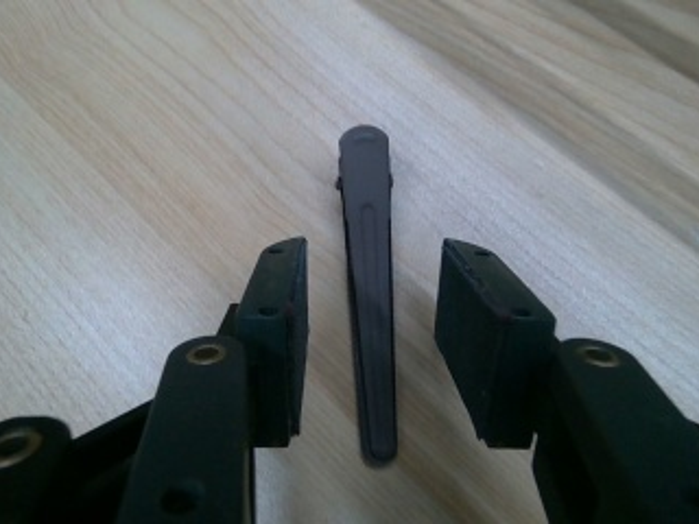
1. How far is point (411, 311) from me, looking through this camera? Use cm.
Close to 11.7 cm.
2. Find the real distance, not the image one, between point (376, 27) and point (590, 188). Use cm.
Best guess: 7.6 cm.
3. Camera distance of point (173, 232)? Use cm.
It's about 12.5 cm away.
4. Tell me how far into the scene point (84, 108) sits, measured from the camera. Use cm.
Around 13.7 cm.
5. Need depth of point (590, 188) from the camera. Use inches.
Maybe 4.9 in.
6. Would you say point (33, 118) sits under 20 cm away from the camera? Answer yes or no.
yes
